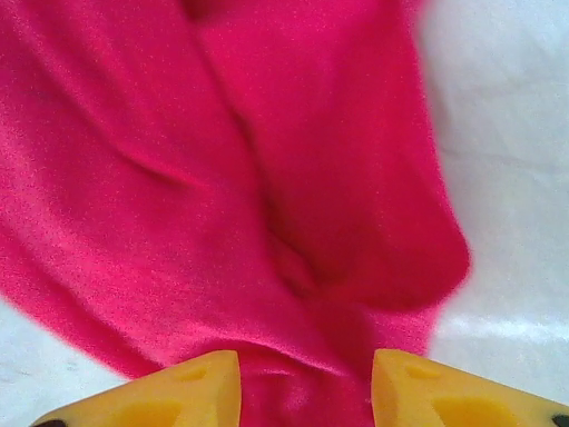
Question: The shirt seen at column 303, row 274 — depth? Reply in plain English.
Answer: The depth is 14.7 centimeters.

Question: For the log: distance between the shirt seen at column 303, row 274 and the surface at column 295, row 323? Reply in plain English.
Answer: About 1.7 centimeters, straight-line.

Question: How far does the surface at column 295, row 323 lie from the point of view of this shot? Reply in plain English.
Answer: Looks like 13.9 centimeters.

